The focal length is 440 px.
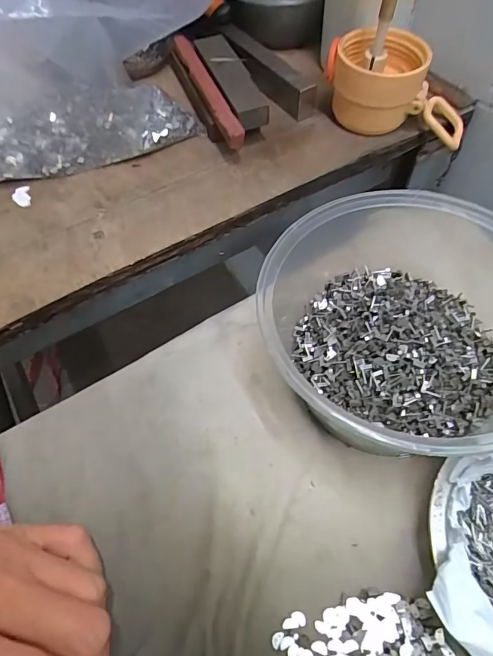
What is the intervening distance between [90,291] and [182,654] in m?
0.20

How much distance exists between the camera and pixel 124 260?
0.903 feet

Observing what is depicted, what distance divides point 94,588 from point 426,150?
0.36 metres

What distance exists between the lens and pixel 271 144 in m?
0.33

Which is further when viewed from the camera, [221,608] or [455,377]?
[455,377]

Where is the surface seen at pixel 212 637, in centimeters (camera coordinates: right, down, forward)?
(-1.5, 13.4, 18.8)

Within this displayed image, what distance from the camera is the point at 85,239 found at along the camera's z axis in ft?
0.94

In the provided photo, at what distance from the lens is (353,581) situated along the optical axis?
19.9 cm

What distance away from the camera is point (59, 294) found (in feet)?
0.87

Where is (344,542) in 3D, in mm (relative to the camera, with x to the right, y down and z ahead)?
(47, 102, 208)

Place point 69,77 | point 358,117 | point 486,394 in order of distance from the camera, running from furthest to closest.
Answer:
point 69,77 → point 358,117 → point 486,394

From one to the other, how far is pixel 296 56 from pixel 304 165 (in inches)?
6.10

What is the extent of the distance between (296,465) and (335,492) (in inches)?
0.92

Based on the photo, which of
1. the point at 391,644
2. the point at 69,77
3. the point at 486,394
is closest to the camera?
the point at 391,644

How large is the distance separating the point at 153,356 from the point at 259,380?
0.236 feet

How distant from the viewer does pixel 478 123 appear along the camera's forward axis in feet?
1.14

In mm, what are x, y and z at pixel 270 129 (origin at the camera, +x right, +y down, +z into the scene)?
(19, -154, 339)

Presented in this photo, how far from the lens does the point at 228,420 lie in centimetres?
24.1

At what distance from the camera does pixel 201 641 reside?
18.6 centimetres

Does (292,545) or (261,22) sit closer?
(292,545)

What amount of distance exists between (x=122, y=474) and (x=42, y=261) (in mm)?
144

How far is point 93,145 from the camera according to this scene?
0.32 m
